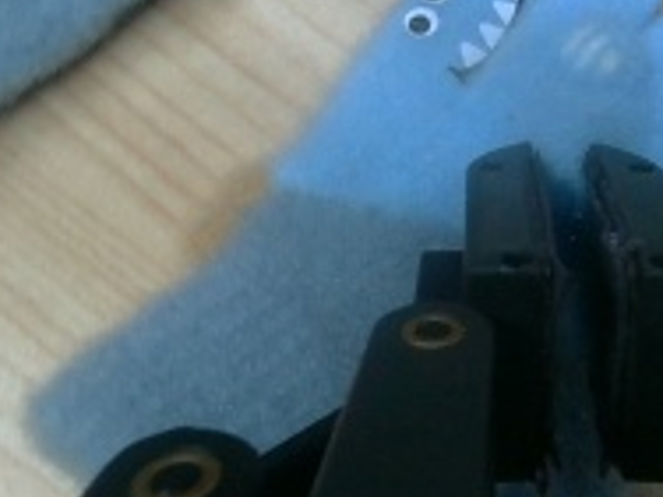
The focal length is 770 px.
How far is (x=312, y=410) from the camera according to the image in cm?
9.2

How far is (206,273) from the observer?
0.367ft

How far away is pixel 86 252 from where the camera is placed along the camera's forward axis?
0.408 feet

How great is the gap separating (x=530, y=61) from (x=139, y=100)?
6.5 cm

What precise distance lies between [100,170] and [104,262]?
15 millimetres

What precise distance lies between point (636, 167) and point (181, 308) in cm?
6.2

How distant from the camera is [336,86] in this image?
0.12 metres

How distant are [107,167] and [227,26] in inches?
1.20

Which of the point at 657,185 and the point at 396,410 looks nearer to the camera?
the point at 396,410

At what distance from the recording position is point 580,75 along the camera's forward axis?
101mm

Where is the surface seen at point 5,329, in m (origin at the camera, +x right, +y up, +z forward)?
(-0.046, -0.011, 0.122)

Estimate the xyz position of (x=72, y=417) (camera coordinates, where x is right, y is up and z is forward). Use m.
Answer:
(-0.035, -0.023, 0.116)

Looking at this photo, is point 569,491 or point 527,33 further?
point 527,33

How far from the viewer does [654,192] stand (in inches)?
3.22

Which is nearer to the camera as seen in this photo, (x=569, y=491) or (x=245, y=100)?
(x=569, y=491)

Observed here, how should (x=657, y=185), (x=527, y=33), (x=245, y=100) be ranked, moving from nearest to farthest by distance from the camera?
(x=657, y=185) < (x=527, y=33) < (x=245, y=100)

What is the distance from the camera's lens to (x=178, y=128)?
129 millimetres

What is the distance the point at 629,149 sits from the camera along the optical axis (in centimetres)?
9.5

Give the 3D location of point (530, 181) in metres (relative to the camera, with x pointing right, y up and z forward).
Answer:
(0.023, 0.008, 0.088)

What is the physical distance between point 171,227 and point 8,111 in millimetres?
36

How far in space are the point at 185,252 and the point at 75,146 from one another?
0.03 metres

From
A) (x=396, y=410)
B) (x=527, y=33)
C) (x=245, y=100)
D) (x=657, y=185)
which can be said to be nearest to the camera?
(x=396, y=410)

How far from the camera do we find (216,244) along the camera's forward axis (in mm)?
117
